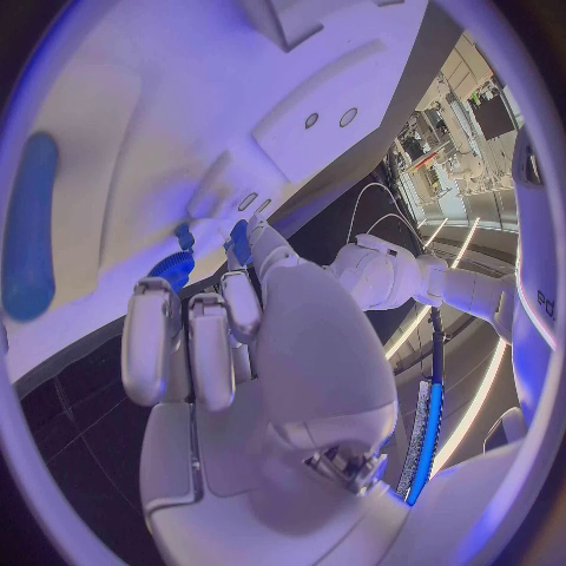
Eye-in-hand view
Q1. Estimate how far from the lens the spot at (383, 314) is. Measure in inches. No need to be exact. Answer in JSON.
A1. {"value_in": 45}

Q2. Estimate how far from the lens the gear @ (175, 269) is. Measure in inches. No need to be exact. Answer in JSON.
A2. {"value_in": 6}

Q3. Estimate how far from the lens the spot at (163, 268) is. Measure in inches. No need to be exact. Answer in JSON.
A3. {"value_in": 6}

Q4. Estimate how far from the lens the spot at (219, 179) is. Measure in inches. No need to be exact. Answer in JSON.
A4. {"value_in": 4}

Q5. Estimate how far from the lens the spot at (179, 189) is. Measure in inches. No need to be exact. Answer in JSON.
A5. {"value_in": 4}

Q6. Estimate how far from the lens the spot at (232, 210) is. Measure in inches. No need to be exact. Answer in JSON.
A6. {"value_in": 6}

